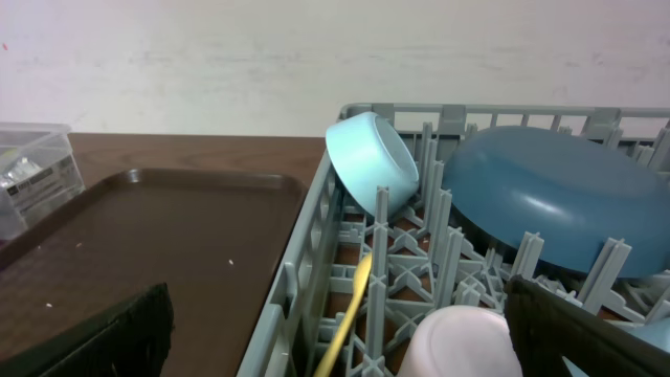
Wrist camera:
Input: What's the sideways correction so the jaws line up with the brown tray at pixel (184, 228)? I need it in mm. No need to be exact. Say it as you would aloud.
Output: one hundred seventy-four millimetres to the left
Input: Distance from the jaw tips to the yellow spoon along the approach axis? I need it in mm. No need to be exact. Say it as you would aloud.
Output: one hundred fifty-eight millimetres
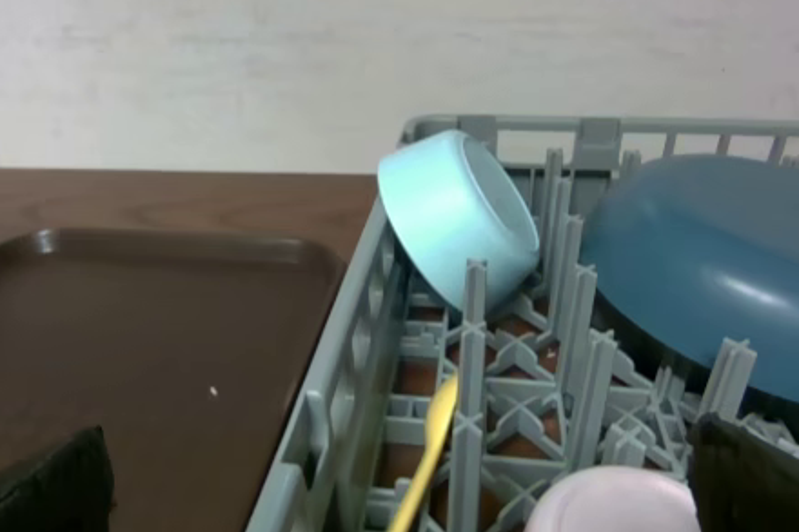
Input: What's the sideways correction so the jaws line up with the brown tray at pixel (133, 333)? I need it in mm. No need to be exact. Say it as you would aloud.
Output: one hundred seventy-four millimetres to the left
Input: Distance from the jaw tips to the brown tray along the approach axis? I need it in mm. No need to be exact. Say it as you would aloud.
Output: two hundred sixty-eight millimetres
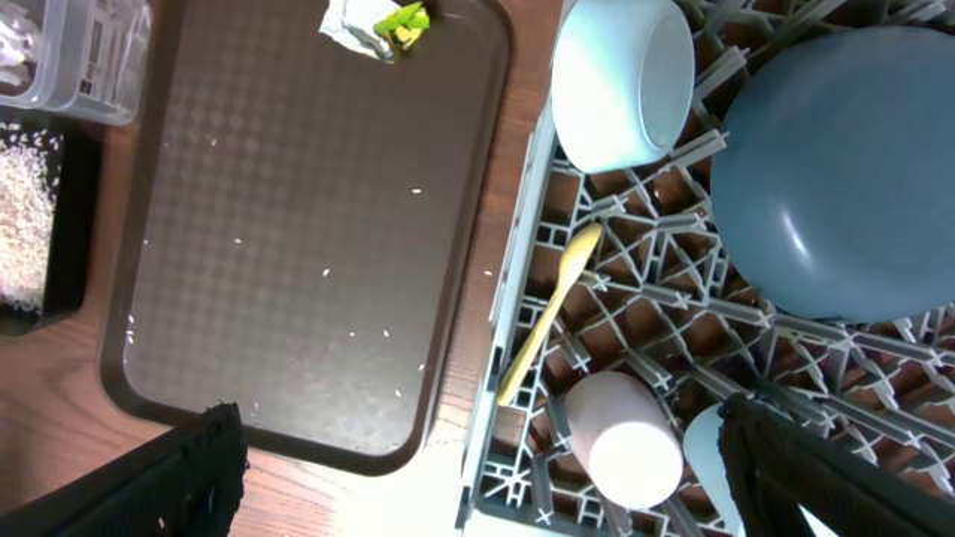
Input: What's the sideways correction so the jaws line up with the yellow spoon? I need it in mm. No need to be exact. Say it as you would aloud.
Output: seventy-seven millimetres to the right
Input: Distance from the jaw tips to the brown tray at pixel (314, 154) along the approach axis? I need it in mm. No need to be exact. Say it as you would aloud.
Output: three hundred forty-three millimetres
